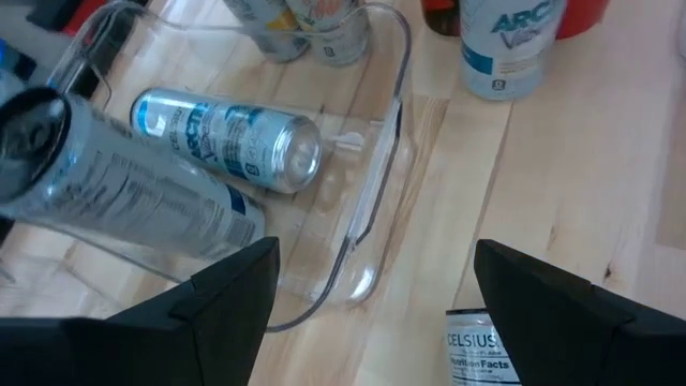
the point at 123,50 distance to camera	0.420 m
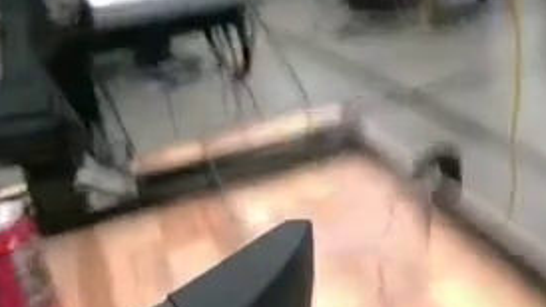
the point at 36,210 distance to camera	0.785 m
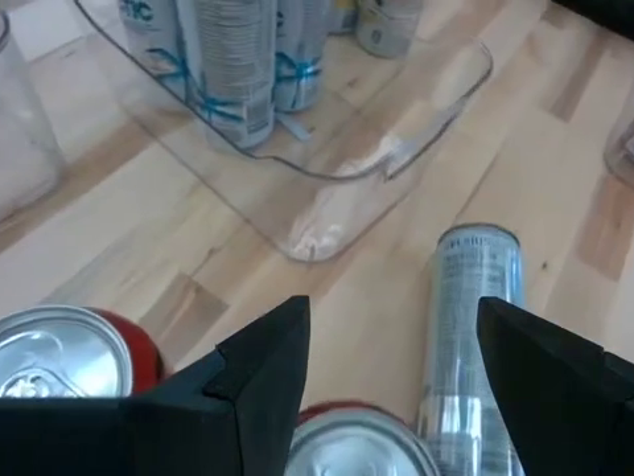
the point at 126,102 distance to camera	0.355 m
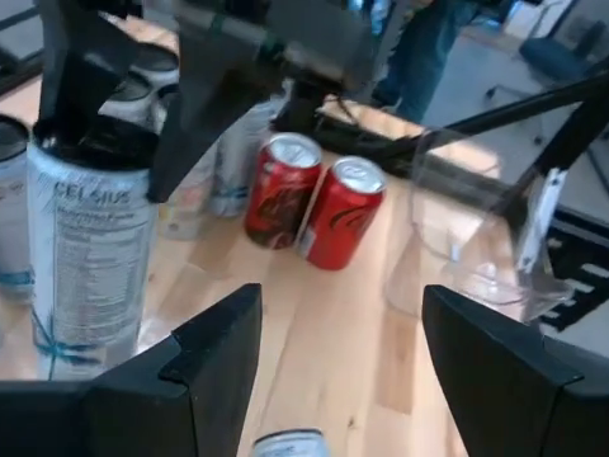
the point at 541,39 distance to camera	3.107 m
